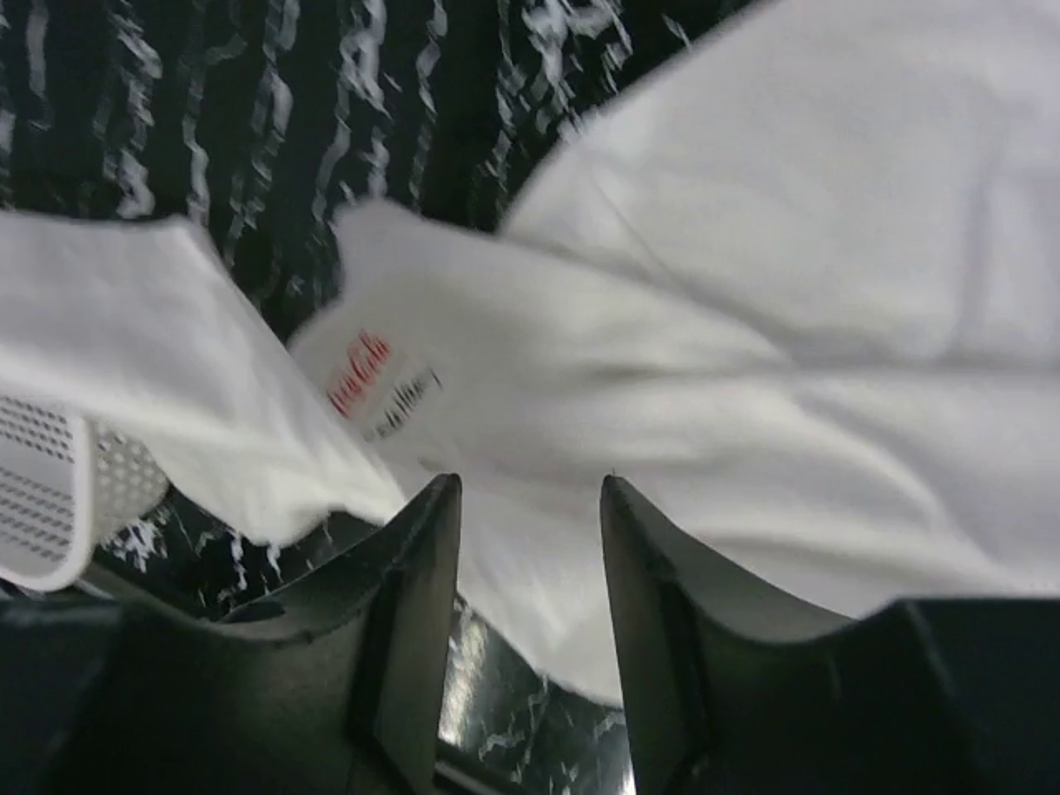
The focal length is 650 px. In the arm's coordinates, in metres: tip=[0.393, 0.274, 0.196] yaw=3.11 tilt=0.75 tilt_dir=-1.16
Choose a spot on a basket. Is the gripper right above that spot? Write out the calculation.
Basket: pixel (78, 481)
Where the gripper would land: (664, 380)
Offset right in the image: about -0.321 m
Offset up in the image: about -0.067 m
Image right, in the arm's axes = (cos(yaw), sin(yaw)) = (cos(3.11), sin(3.11)) = (-1.000, 0.032)
Image up, in the arm's axes = (-sin(yaw), cos(yaw)) = (-0.032, -1.000)
Move = offset right * image right + offset up * image up = -0.321 * (-1.000, 0.032) + (-0.067) * (-0.032, -1.000) = (0.323, 0.057) m
Goal = tip + move = (0.393, 0.274) + (0.323, 0.057) = (0.716, 0.331) m
Length of the move = sqrt(0.323^2 + 0.057^2) = 0.328 m
Lined up (within 0.02 m)? 0.328 >= 0.02, so no
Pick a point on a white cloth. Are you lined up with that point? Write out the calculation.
White cloth: pixel (767, 302)
Where the gripper would land: (664, 380)
Offset right in the image: about 0.041 m
Offset up in the image: about 0.034 m
Image right, in the arm's axes = (cos(yaw), sin(yaw)) = (cos(3.11), sin(3.11)) = (-1.000, 0.032)
Image up, in the arm's axes = (-sin(yaw), cos(yaw)) = (-0.032, -1.000)
Move = offset right * image right + offset up * image up = 0.041 * (-1.000, 0.032) + 0.034 * (-0.032, -1.000) = (-0.042, -0.033) m
Goal = tip + move = (0.393, 0.274) + (-0.042, -0.033) = (0.351, 0.241) m
Length of the move = sqrt((-0.042)^2 + (-0.033)^2) = 0.053 m
Lined up (within 0.02 m)? 0.053 >= 0.02, so no
